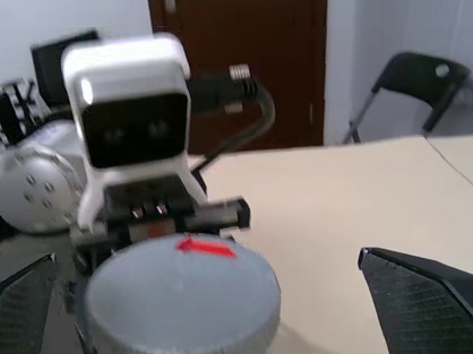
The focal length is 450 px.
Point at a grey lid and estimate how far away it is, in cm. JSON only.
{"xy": [177, 316], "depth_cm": 10.8}
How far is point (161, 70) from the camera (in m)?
0.167
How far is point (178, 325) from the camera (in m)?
0.103
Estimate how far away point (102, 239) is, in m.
0.188
